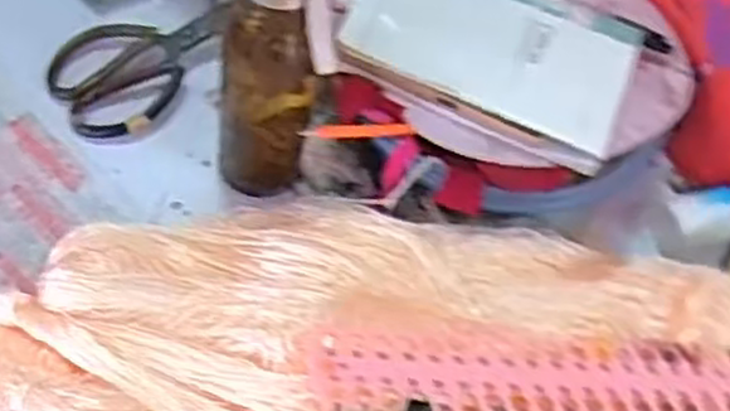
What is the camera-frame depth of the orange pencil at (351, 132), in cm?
62.8
